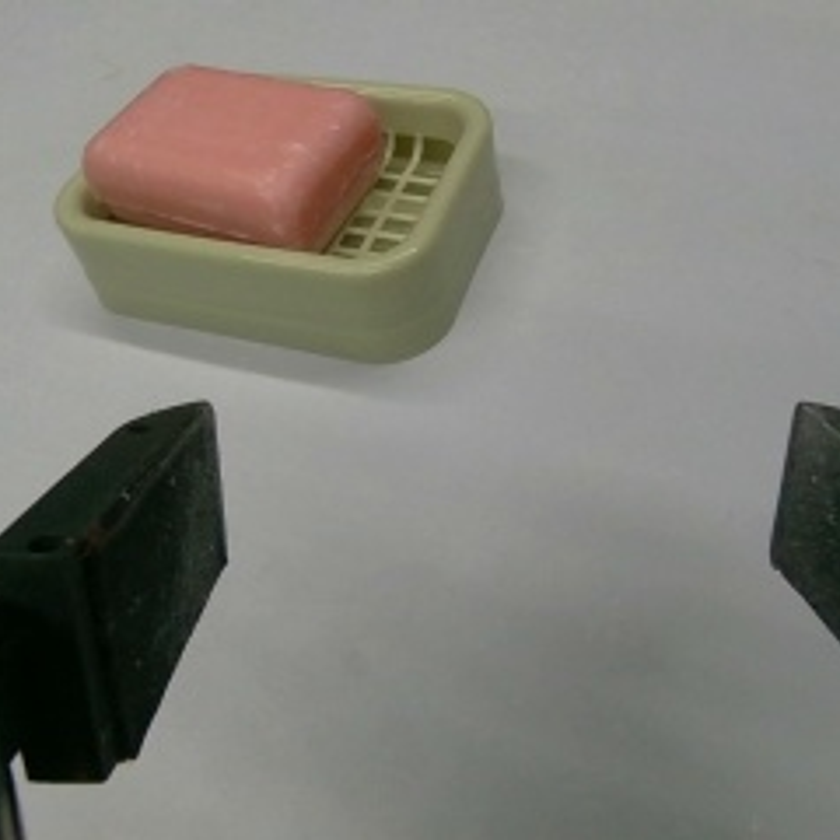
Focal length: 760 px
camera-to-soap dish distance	199 millimetres
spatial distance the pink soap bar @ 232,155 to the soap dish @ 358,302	55 millimetres
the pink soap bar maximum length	82 millimetres
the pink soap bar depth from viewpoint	206 millimetres
